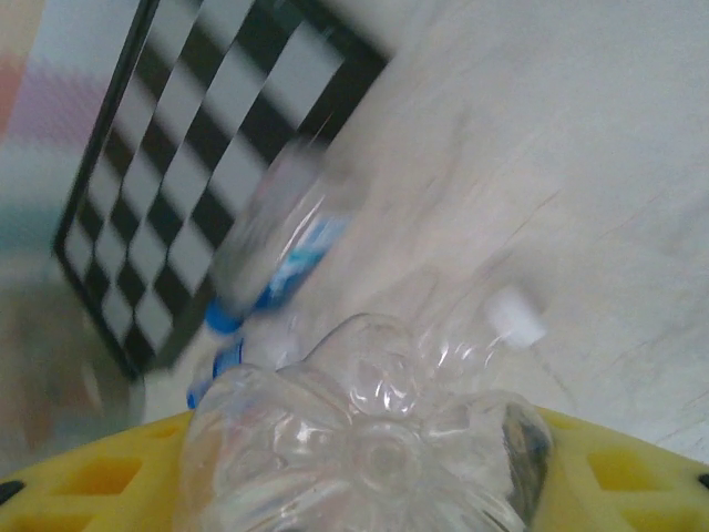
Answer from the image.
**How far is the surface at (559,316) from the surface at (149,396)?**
roughly 0.414 metres

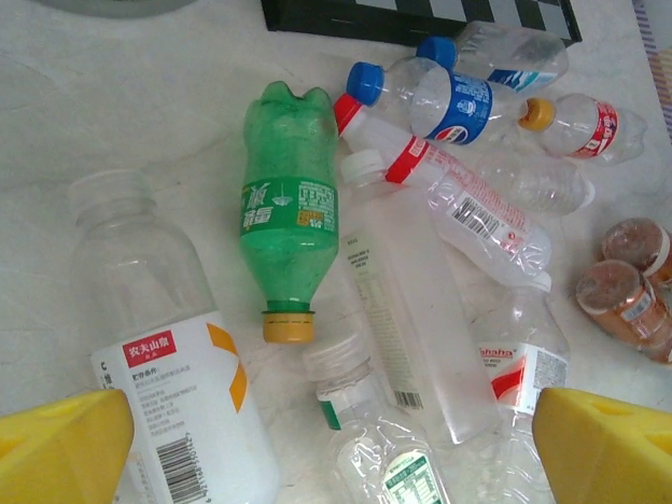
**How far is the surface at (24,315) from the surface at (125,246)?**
roughly 0.075 metres

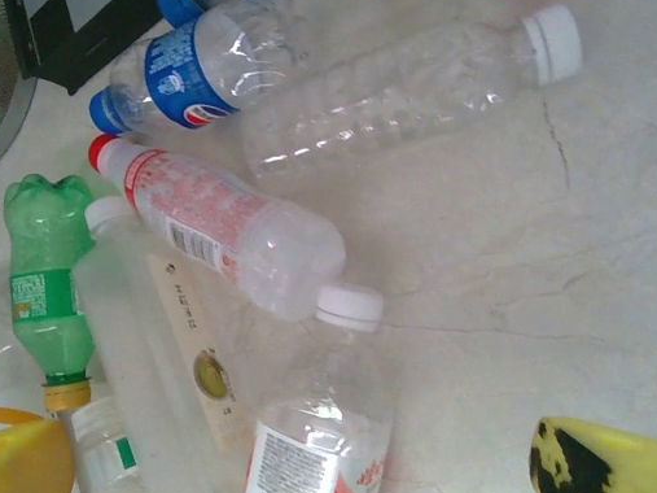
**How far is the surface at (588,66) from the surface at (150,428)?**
roughly 0.287 metres

